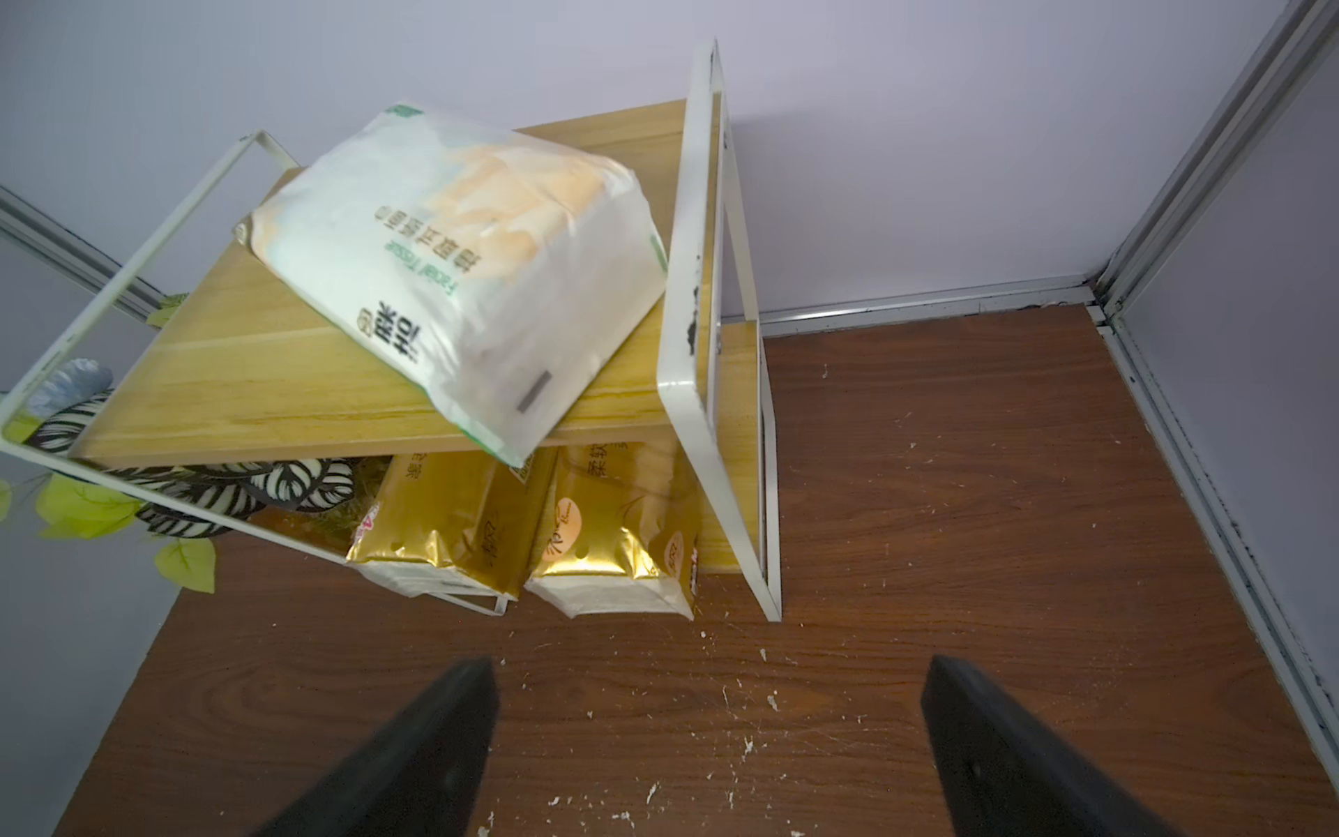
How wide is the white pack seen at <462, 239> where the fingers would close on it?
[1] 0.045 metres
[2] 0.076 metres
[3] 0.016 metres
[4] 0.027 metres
2
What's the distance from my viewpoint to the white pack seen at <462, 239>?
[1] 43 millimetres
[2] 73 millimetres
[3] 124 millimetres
3
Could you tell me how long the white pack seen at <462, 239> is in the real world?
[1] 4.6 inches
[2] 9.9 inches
1
